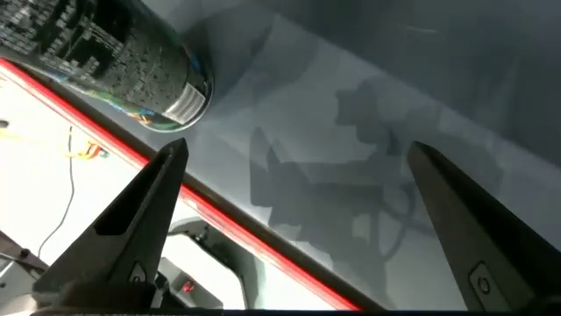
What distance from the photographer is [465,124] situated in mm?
216

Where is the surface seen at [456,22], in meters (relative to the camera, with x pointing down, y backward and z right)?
(-0.110, -0.232, 0.142)

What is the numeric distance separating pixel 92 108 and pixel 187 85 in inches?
4.21

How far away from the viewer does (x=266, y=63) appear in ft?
0.788

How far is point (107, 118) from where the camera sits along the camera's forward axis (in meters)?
0.238

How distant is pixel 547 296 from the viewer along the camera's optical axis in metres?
0.064

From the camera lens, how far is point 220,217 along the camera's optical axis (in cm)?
21.2

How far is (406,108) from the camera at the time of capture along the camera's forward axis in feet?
0.730

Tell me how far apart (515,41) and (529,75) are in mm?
30

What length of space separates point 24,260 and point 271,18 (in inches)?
16.27

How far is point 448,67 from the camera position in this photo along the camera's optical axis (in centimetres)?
22.5

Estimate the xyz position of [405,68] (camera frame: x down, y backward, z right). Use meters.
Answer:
(-0.071, -0.228, 0.099)

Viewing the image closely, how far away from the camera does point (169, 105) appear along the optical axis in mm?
185

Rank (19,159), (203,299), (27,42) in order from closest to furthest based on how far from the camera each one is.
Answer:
(27,42) → (203,299) → (19,159)

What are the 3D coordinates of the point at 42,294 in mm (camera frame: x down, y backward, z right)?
(29, -62, -51)

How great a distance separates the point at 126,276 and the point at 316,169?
0.538 ft

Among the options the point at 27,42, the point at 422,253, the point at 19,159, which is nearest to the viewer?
the point at 27,42

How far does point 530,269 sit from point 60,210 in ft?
5.466

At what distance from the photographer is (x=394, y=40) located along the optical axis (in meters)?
0.233

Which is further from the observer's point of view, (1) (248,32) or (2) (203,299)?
(2) (203,299)

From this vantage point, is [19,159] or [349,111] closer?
[349,111]

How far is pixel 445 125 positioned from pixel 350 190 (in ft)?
0.286

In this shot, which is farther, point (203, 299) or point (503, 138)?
point (203, 299)
